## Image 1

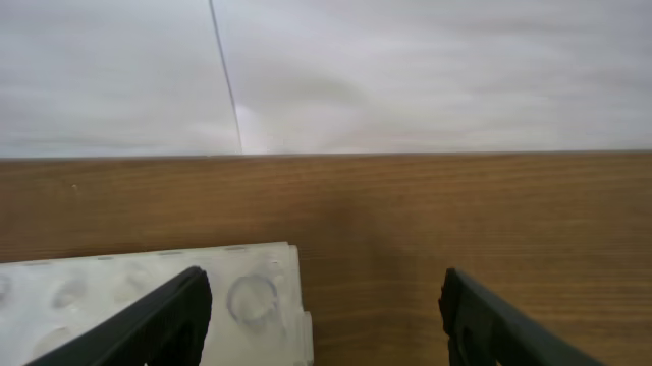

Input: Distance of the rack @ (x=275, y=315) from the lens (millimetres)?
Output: 149
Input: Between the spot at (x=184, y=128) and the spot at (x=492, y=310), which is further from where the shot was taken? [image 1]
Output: spot at (x=184, y=128)
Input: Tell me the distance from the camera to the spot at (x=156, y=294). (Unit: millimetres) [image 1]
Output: 80
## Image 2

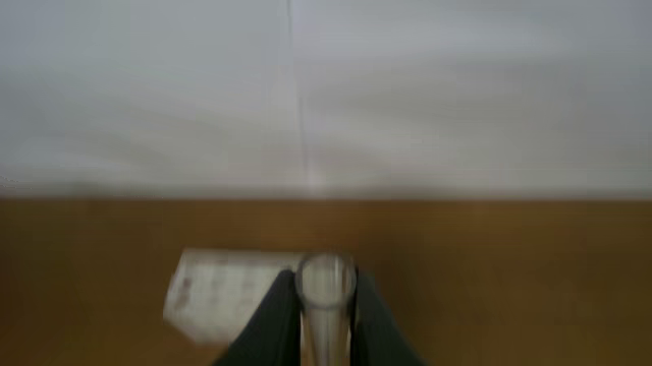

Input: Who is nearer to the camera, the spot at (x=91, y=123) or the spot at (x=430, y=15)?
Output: spot at (x=430, y=15)
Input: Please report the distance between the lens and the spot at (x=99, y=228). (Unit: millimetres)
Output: 486
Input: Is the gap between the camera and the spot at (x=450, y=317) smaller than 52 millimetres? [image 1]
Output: No.
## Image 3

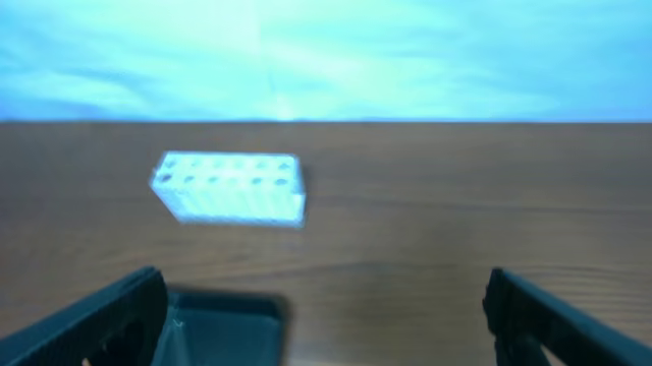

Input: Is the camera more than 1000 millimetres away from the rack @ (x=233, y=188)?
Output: No.
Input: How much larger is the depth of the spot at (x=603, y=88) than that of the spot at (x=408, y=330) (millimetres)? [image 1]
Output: 61
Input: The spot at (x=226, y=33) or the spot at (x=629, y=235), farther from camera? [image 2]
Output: spot at (x=629, y=235)
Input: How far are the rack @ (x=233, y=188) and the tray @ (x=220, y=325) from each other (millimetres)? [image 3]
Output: 164
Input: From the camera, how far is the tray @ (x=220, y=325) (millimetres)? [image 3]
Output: 389
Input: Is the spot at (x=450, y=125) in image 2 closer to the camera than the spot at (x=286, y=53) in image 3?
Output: Yes.
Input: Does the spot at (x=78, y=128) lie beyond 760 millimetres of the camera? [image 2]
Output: No.
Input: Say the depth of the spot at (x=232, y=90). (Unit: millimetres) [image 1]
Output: 275
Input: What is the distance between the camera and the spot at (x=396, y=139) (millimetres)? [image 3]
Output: 552
